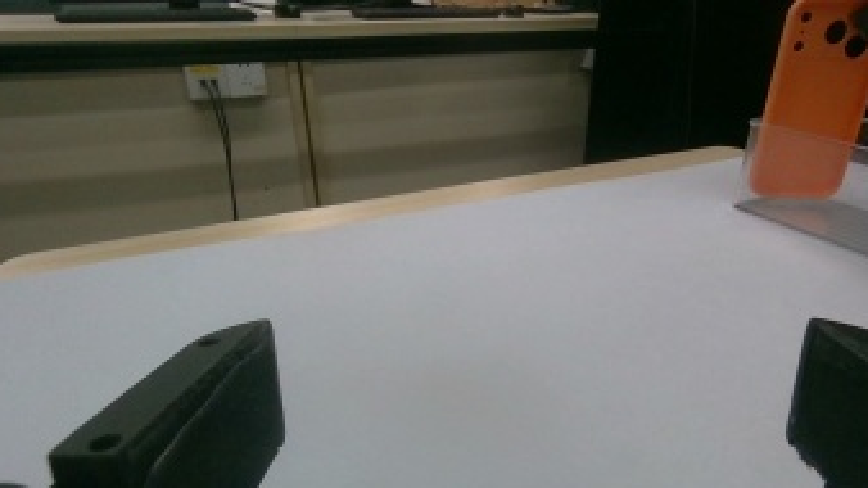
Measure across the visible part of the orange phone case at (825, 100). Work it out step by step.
Actual span ≈ 7.4 cm
Edges: (771, 87), (863, 110)
Span in pixels = sqrt((863 - 771)^2 + (110 - 87)^2) = 95 px
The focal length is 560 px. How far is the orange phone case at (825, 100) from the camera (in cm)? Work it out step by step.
Distance from the camera = focal length * actual span / span in pixels = 560 * 7.4 / 95 = 43.6 cm
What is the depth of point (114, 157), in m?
1.249
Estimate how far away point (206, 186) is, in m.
1.374
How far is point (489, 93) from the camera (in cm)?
169.5
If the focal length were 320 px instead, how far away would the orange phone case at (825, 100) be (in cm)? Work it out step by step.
Distance from the camera = focal length * actual span / span in pixels = 320 * 7.4 / 95 = 24.9 cm
